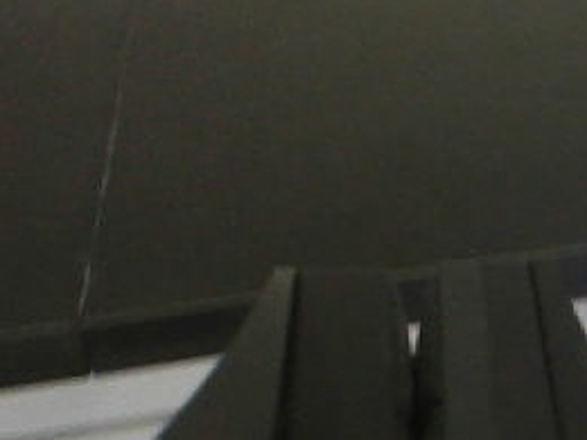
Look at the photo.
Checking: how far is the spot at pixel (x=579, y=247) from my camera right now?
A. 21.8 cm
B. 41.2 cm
B
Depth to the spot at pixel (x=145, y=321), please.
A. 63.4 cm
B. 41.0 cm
B
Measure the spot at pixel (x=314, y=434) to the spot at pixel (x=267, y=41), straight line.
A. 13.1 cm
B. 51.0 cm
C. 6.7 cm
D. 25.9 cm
B
